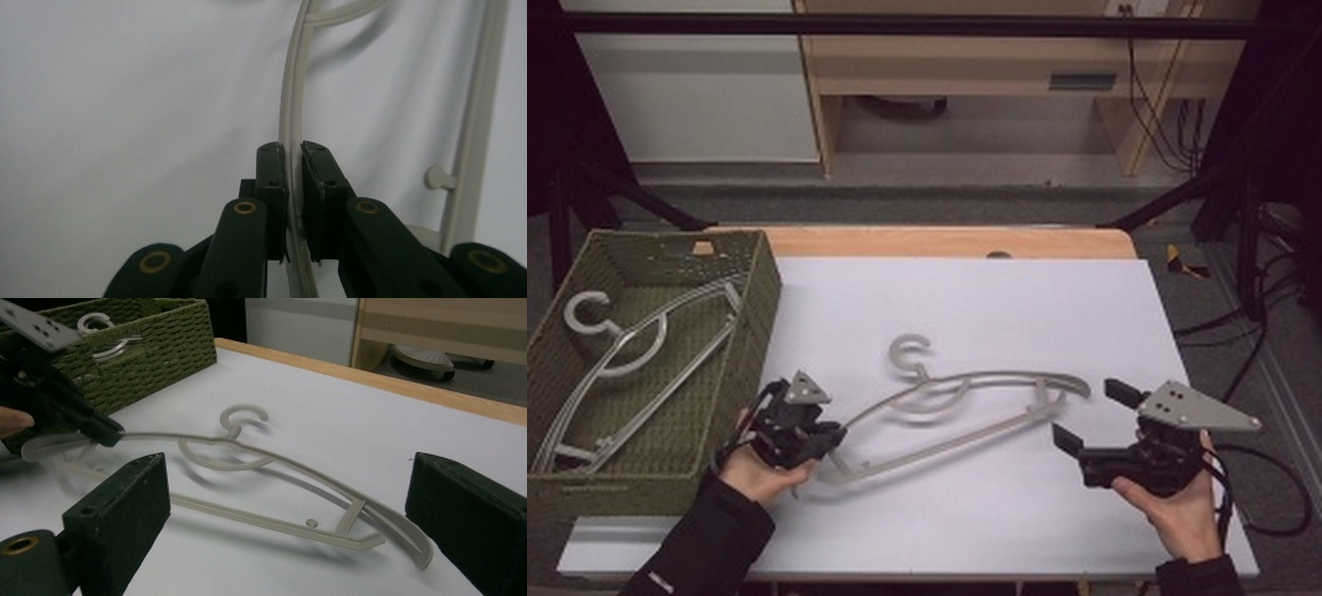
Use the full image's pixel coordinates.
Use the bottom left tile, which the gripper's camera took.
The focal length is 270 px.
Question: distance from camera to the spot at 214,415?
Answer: 0.417m.

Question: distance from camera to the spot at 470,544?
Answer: 0.071m.

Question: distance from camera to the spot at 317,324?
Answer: 1.506m.

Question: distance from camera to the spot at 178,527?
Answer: 0.266m.

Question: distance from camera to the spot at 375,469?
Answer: 0.306m.

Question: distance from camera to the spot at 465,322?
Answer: 1.145m.

